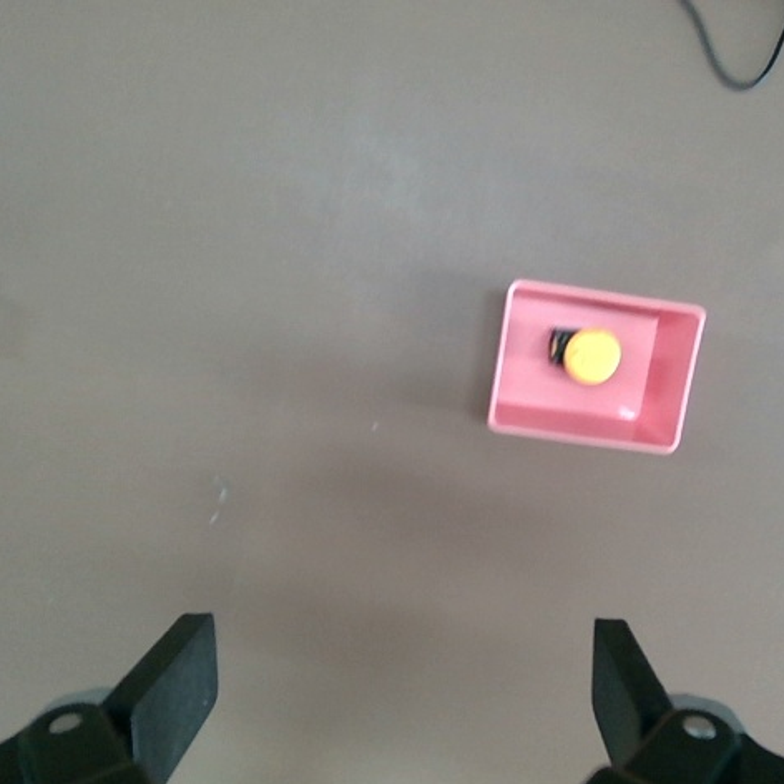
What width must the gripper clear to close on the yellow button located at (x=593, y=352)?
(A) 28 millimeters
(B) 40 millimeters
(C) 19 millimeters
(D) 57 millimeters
(B)
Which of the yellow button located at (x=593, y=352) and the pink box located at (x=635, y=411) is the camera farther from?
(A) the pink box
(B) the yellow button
(A)
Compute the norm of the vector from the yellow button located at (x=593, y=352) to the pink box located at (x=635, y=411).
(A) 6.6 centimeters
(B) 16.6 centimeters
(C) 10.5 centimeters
(C)
